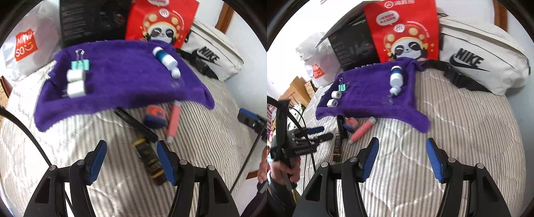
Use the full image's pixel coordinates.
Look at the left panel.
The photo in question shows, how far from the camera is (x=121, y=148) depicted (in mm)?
143

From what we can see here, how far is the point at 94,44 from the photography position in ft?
0.72

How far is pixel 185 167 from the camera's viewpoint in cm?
6.4

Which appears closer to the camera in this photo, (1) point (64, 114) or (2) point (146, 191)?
(2) point (146, 191)

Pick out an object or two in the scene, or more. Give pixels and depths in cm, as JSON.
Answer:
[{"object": "white charger plug", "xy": [76, 89], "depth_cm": 14.5}, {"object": "purple towel", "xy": [124, 79], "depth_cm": 20.2}, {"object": "small orange-and-blue jar", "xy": [156, 117], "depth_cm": 15.3}, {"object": "green binder clip", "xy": [80, 64], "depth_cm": 19.0}, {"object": "white roll", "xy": [75, 75], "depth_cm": 16.1}, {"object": "bed", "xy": [208, 133], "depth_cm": 17.9}]

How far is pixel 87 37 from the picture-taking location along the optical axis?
0.738 feet

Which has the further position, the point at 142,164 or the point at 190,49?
the point at 190,49

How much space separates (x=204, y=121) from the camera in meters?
0.19

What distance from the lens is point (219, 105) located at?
0.23m

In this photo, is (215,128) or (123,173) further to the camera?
(215,128)

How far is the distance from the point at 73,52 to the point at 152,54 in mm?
233

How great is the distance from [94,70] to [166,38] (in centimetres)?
27.7

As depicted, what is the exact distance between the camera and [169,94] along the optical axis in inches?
6.71

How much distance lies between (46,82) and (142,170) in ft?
0.72

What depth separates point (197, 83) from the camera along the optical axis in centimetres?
20.0

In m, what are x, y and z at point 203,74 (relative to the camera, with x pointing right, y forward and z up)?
(0.273, 0.296, 0.156)

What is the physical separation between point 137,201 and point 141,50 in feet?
1.17

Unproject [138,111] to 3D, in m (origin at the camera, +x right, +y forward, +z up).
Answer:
(0.012, 0.177, 0.009)
